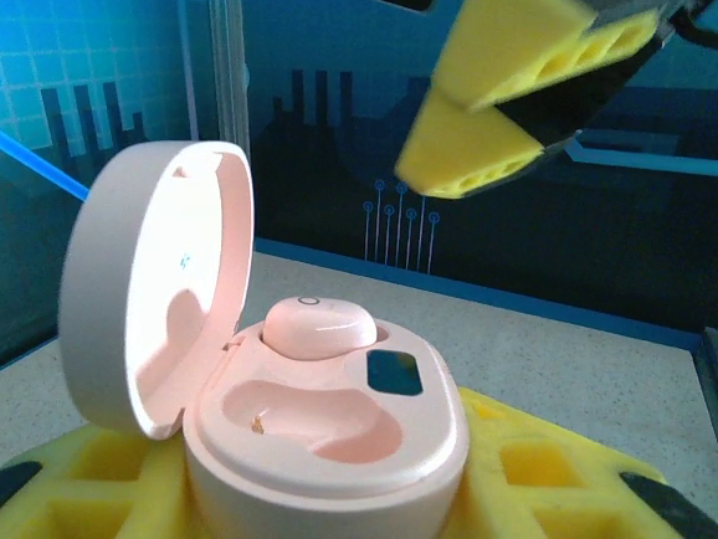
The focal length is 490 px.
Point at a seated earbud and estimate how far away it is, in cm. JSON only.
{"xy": [318, 326], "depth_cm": 9.1}
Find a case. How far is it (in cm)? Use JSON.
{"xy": [327, 440], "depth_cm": 7.4}
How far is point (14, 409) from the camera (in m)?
0.490
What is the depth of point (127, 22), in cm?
64.7
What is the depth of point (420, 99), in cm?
69.2
